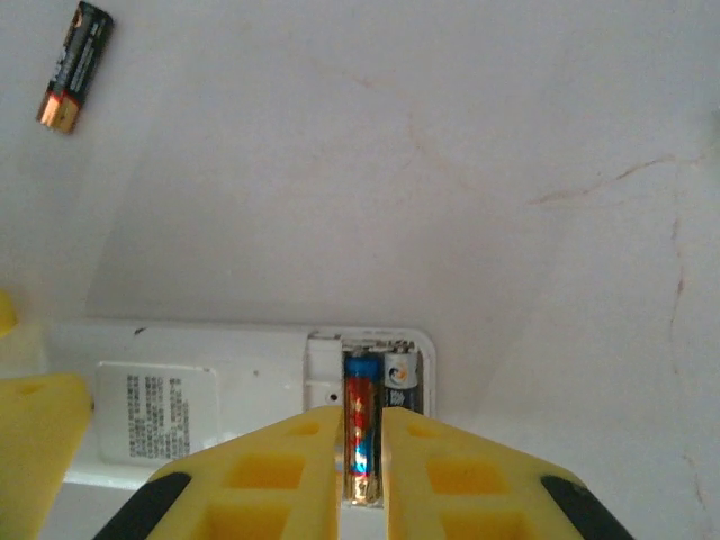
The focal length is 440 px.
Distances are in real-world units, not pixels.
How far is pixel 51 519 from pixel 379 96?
0.190 metres

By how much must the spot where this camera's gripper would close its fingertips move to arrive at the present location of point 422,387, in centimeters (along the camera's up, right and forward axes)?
(0.0, 1.7, 3.1)

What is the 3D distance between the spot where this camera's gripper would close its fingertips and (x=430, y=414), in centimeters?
4.1

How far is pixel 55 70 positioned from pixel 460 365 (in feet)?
0.533

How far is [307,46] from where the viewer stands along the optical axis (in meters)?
0.137

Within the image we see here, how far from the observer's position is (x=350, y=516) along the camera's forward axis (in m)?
0.139

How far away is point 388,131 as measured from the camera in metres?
0.133

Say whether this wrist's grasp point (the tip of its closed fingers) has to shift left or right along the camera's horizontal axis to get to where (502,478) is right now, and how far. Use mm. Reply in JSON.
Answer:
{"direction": "right", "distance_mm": 20}

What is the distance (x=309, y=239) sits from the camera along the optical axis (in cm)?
13.9

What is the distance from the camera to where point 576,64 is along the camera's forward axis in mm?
122

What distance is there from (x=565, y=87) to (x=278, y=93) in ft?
0.279

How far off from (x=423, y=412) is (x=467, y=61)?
0.334 ft

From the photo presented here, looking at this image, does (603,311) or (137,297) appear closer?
(603,311)

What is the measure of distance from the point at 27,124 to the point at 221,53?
0.257 feet

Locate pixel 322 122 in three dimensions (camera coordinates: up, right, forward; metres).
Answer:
(0.046, -0.011, 0.137)

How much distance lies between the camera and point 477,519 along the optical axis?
0.191 feet

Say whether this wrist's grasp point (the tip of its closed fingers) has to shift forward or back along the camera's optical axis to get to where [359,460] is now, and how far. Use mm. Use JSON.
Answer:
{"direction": "forward", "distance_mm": 30}

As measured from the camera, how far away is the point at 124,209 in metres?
0.151

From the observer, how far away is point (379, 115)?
0.437ft

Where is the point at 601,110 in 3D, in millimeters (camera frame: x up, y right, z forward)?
(44, 67, 121)

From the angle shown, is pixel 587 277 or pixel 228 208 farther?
pixel 228 208

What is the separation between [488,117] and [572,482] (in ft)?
0.324

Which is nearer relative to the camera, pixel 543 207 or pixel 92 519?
pixel 543 207

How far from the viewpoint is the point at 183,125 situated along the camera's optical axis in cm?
14.6

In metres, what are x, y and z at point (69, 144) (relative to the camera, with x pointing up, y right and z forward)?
(0.044, -0.102, 0.155)
